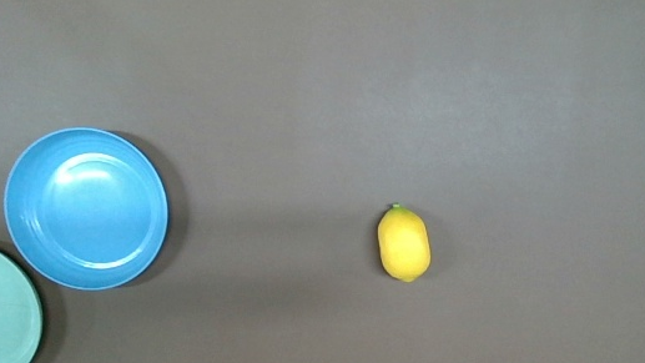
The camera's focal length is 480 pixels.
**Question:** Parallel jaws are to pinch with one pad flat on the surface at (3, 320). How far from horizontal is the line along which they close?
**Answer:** around 89 deg

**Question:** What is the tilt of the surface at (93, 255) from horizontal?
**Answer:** around 4 deg

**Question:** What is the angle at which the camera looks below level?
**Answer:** around 84 deg

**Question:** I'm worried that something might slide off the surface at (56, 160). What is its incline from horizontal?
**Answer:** around 18 deg

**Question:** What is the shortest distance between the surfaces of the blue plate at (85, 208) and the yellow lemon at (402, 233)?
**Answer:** around 26 cm

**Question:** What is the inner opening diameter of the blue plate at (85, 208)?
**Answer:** around 18 cm

